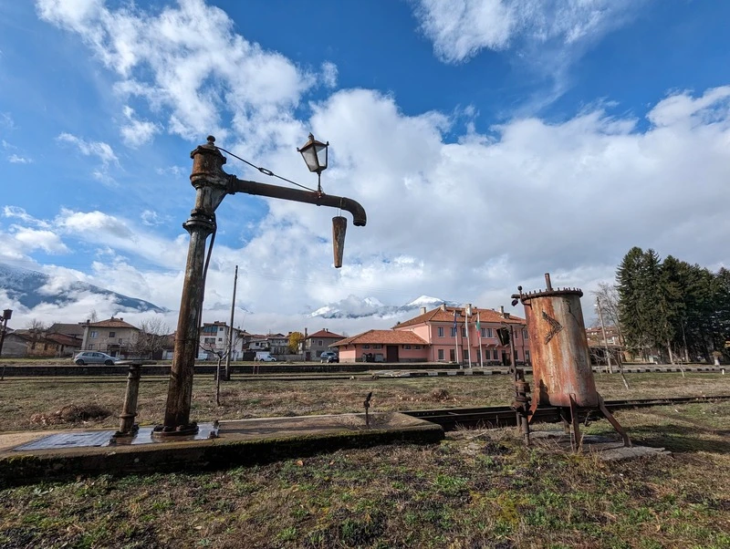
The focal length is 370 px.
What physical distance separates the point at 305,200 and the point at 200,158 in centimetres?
164

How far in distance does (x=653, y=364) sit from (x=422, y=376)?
3898 centimetres

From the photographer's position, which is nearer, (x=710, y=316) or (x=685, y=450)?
(x=685, y=450)

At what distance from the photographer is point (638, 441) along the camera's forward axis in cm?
609

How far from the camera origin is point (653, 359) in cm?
6047

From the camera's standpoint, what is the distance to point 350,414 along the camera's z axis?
7.02 m

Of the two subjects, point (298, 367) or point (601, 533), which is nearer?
point (601, 533)

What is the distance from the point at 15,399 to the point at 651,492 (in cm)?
1775

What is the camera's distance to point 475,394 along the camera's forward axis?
49.0ft

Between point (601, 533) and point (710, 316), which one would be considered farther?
point (710, 316)

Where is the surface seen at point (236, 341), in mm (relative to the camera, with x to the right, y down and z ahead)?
(-26214, 13713, 75062)

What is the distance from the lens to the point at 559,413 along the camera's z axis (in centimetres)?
623

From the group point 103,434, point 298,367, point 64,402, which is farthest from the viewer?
point 298,367

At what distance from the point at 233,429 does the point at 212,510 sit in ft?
6.76

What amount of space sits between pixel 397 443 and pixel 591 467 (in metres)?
2.42

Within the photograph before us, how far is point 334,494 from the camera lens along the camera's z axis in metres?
3.55

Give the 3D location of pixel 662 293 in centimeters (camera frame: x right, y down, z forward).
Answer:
(4215, 265, 5209)

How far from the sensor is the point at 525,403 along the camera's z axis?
18.8 feet

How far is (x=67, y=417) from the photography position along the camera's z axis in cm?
912

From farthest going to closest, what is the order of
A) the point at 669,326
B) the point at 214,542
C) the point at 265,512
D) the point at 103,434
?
the point at 669,326
the point at 103,434
the point at 265,512
the point at 214,542

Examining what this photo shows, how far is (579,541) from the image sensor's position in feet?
9.03

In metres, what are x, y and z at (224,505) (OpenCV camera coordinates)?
(-1.27, 2.08, 3.31)

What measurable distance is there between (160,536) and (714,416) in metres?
12.2
